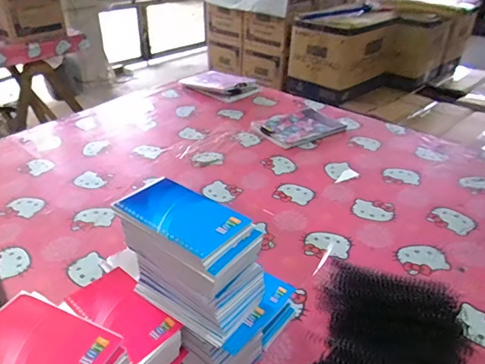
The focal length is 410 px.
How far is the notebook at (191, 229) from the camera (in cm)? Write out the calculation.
Opposite edges: (112, 204), (252, 228)
Physical span ≈ 15.1 cm
Span in the image = √((252 − 112)² + (228 − 204)²) = 142 px
Depth = focal length × physical span ÷ span in the image = 410 × 15.1 ÷ 142 = 43.6 cm
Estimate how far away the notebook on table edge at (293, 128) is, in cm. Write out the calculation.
Opposite edges: (252, 123), (346, 128)
Physical span ≈ 25.9 cm
Span in the image = √((346 − 252)² + (128 − 123)²) = 94 px
Depth = focal length × physical span ÷ span in the image = 410 × 25.9 ÷ 94 = 113.0 cm
